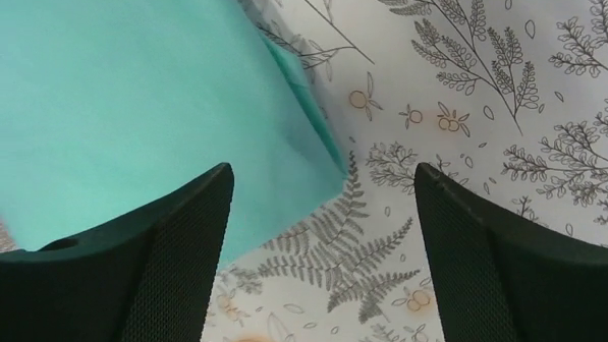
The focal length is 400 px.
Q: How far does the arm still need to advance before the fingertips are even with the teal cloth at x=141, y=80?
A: Roughly 59 mm ahead of the tips.
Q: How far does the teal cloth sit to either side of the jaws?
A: Probably 89 mm left.
